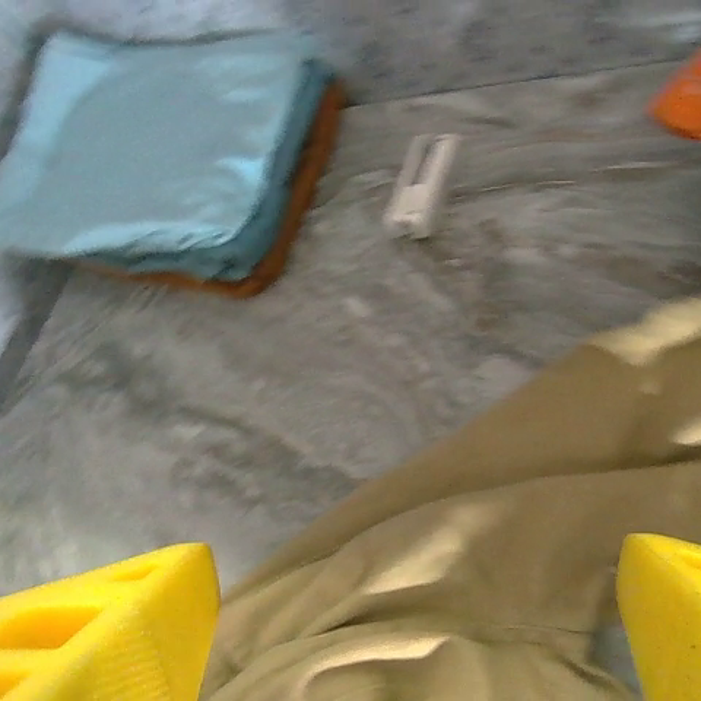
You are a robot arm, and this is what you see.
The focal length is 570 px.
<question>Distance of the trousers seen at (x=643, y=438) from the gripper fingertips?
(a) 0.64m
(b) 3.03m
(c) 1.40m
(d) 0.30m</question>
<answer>(d) 0.30m</answer>
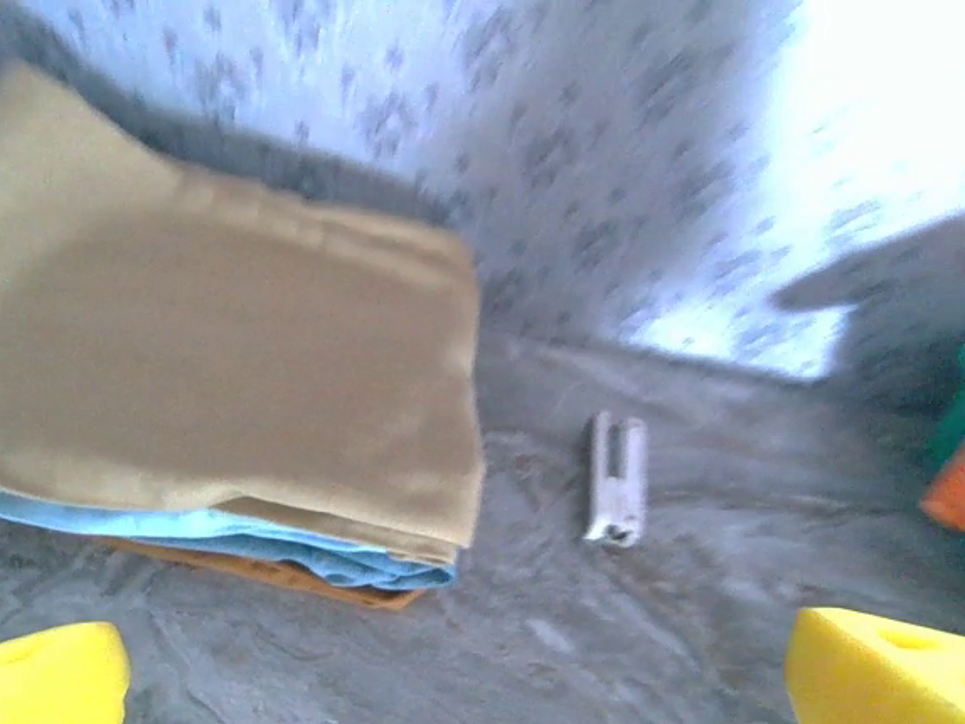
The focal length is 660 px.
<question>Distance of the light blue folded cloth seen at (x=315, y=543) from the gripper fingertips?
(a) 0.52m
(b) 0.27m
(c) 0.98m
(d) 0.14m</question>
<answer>(b) 0.27m</answer>
